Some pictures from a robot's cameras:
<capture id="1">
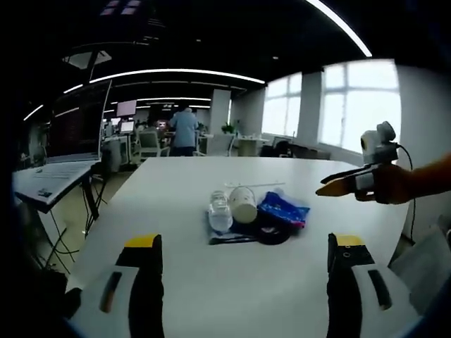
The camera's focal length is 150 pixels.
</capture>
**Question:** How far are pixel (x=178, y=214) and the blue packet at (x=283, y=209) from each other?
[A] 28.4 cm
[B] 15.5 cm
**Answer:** [A] 28.4 cm

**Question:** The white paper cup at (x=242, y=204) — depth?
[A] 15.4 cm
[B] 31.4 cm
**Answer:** [B] 31.4 cm

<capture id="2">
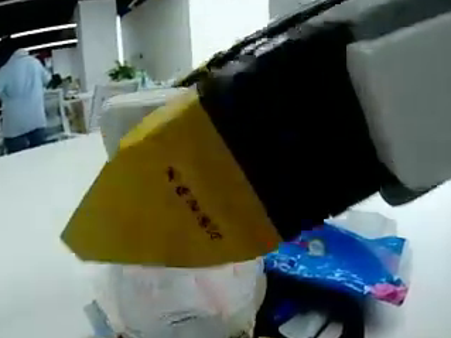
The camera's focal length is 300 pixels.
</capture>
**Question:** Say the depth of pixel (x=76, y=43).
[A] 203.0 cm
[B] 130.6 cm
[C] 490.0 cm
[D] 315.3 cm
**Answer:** [C] 490.0 cm

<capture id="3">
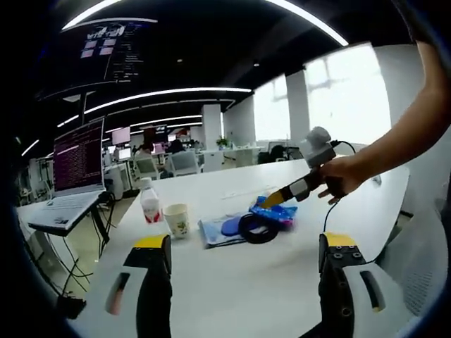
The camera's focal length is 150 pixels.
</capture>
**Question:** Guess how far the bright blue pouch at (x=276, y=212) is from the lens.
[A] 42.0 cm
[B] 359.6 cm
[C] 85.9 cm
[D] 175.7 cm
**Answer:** [A] 42.0 cm

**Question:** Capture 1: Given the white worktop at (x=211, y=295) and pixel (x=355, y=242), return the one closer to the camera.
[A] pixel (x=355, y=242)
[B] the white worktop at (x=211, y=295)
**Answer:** [A] pixel (x=355, y=242)

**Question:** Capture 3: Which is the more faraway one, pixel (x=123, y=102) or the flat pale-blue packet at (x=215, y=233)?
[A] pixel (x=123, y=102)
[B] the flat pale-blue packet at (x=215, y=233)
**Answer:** [A] pixel (x=123, y=102)

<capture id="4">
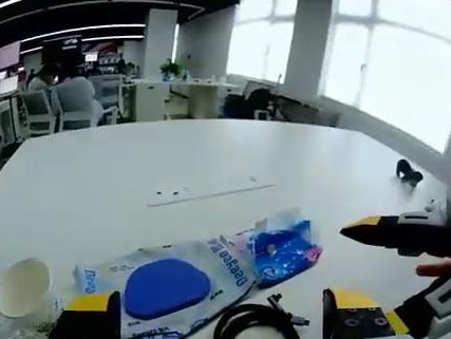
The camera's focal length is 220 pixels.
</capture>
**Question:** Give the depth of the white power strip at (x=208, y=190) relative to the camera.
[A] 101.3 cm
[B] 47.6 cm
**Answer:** [B] 47.6 cm

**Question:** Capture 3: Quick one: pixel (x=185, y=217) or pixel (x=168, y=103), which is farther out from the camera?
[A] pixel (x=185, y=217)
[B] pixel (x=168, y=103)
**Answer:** [B] pixel (x=168, y=103)

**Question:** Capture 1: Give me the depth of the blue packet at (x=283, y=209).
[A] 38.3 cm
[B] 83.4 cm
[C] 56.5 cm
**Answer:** [A] 38.3 cm

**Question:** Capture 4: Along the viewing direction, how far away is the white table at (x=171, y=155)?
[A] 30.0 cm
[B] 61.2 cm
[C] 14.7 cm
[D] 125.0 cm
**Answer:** [B] 61.2 cm

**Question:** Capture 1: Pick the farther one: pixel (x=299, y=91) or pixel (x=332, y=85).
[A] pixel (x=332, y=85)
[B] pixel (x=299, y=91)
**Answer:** [B] pixel (x=299, y=91)

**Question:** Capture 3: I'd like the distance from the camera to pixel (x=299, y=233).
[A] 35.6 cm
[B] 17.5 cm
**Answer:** [A] 35.6 cm

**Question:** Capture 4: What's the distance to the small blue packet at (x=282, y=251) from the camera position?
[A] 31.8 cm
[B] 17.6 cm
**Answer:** [A] 31.8 cm

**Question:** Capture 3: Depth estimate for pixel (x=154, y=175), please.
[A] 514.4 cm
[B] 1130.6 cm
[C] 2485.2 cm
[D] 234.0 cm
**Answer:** [D] 234.0 cm

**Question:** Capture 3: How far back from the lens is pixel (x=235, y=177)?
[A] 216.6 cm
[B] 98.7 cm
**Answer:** [B] 98.7 cm

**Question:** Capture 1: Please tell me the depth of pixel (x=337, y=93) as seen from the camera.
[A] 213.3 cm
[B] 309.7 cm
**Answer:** [A] 213.3 cm

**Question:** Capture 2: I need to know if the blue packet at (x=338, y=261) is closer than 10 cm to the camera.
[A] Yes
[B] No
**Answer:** [B] No

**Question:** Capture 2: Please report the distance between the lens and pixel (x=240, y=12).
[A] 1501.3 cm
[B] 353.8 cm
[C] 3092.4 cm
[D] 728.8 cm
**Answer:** [B] 353.8 cm

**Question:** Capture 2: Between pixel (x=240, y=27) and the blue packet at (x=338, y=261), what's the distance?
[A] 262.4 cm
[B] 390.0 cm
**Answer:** [B] 390.0 cm

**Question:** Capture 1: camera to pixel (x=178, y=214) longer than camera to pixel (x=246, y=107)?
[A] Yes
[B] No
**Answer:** [B] No

